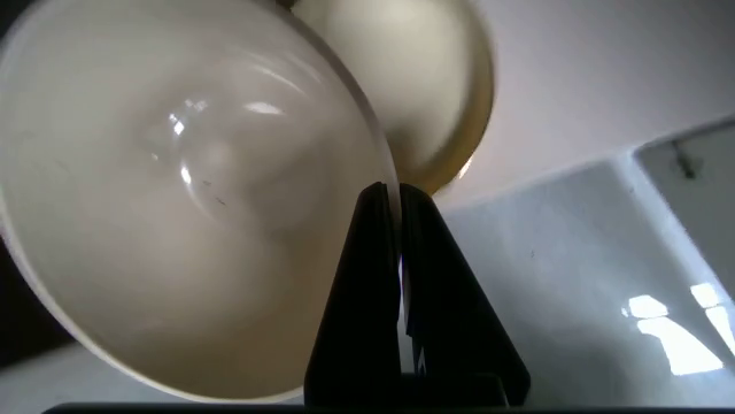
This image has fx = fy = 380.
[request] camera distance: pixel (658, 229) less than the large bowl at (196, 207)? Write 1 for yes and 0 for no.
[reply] 0
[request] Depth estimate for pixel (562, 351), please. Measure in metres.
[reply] 0.620 m
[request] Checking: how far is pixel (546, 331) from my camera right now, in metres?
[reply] 0.626 m
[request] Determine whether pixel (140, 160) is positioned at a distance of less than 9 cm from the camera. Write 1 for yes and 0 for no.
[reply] 0
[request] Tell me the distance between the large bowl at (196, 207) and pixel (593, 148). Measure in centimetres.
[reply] 22.3 cm
